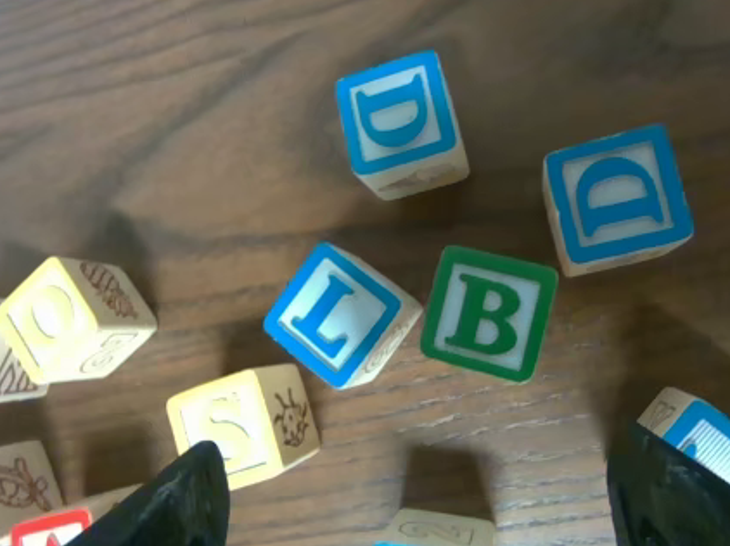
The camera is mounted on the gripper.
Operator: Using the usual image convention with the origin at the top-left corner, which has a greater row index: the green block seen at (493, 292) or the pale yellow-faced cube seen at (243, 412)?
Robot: The pale yellow-faced cube
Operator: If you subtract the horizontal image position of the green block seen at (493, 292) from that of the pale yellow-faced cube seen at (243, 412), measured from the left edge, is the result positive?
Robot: No
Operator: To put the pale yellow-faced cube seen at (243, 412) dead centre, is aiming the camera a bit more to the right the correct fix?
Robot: No
